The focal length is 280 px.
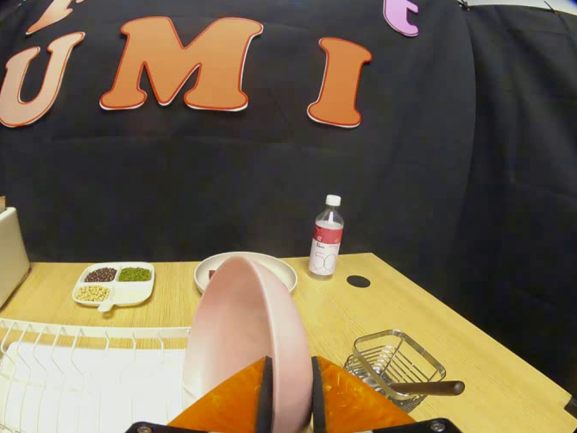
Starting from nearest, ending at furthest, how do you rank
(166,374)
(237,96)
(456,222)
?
(166,374) → (237,96) → (456,222)

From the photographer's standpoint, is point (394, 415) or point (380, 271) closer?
point (394, 415)

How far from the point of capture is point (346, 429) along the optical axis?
0.223ft

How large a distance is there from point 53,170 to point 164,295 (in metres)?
0.466

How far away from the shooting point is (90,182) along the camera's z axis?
21.77 inches

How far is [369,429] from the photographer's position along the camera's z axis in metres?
0.066

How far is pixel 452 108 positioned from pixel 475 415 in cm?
99.2

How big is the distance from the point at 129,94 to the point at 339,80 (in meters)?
0.521

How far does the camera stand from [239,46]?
0.558 metres

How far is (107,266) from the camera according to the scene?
503 millimetres

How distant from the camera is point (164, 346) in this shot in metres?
0.315

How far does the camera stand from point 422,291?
1.881 ft

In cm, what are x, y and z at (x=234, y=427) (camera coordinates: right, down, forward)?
(-1.9, 8.3, 7.0)

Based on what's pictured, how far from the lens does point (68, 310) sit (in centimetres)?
34.3

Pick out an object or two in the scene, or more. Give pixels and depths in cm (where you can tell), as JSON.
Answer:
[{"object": "pink plate", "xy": [245, 336]}, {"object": "wooden table", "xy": [471, 354], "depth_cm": 35.1}, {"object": "dish rack", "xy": [57, 379]}, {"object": "black cloth wall", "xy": [505, 164], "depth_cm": 74.6}]

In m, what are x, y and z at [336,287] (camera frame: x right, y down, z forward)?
(0.100, 0.167, 0.560)

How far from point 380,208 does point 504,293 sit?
22.49 inches

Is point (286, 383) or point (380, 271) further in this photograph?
point (380, 271)
